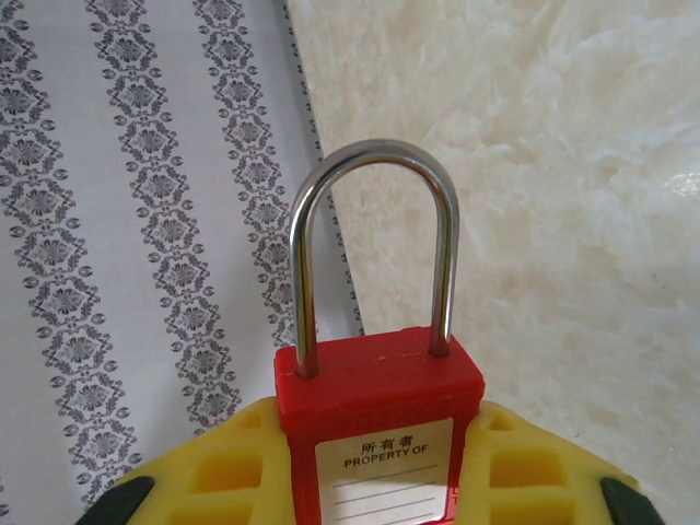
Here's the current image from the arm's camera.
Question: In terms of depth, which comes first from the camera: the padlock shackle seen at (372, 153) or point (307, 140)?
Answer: the padlock shackle seen at (372, 153)

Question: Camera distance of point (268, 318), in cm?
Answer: 61.6 centimetres

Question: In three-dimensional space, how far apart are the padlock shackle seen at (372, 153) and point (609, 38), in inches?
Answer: 9.5 inches

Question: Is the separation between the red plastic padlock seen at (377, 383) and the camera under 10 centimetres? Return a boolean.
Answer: true

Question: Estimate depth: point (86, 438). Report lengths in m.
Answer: 0.508 metres

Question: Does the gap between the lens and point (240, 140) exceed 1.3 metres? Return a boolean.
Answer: false

